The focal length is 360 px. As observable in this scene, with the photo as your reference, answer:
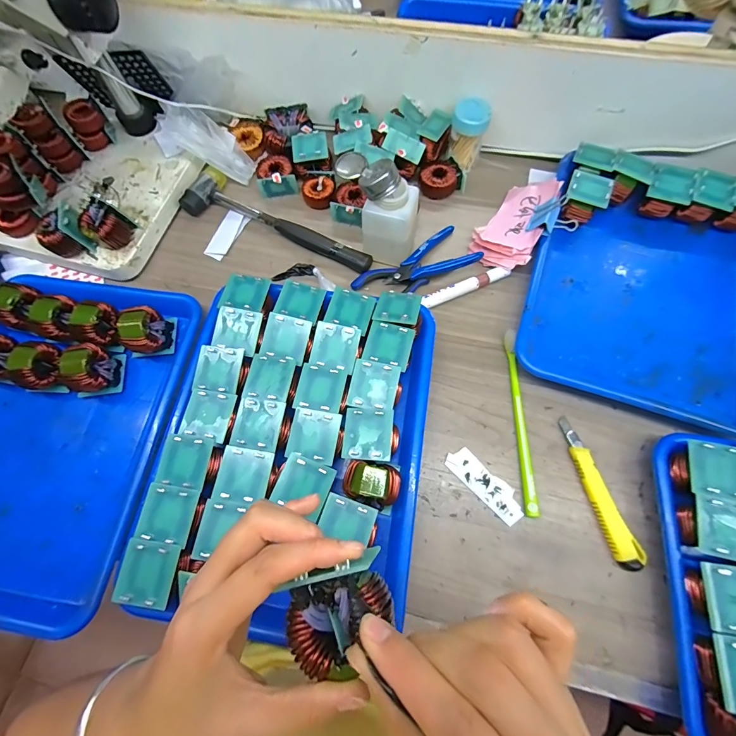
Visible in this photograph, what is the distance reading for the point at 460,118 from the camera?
0.449 m

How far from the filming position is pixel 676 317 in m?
0.417

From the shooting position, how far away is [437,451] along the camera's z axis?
371 millimetres

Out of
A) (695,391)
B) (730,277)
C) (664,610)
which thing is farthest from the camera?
(730,277)

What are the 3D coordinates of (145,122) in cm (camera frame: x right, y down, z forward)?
(-31.5, -34.7, 51.3)

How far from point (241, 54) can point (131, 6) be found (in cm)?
12.7

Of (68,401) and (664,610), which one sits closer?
(664,610)

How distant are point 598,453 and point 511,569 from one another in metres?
0.146

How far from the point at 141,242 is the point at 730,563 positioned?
0.671m

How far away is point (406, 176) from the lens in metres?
0.487

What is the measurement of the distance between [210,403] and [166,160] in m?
0.367

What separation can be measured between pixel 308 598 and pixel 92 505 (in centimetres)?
32.7

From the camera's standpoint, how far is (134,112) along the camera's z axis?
501mm

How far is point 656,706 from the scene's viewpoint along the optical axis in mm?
295

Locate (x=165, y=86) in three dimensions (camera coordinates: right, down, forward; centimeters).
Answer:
(-29.2, -40.6, 52.5)

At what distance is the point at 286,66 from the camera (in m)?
0.481

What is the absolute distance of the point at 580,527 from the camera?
0.343 metres

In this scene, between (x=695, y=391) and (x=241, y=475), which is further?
(x=695, y=391)

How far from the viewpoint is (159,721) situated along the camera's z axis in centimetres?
15.6

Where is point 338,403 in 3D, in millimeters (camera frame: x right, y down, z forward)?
(-28, 34, 346)

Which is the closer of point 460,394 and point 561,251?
point 460,394

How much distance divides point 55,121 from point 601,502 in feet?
2.476

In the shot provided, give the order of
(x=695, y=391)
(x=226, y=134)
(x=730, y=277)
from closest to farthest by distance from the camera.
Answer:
(x=695, y=391) < (x=730, y=277) < (x=226, y=134)
